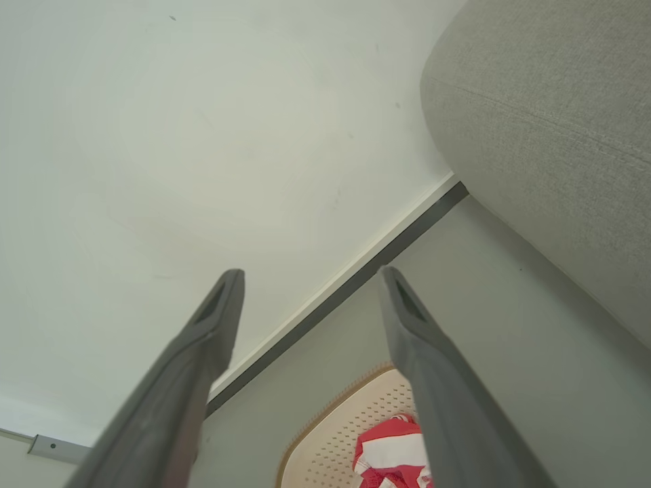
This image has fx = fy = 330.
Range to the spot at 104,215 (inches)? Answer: Approximately 23.7 inches.
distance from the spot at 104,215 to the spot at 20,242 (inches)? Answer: Approximately 6.8 inches.
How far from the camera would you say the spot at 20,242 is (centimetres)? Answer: Approximately 59.9 centimetres.
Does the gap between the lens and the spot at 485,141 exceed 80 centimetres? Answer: No.
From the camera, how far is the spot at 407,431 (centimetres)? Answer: Approximately 44.4 centimetres.
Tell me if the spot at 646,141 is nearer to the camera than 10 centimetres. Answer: No.
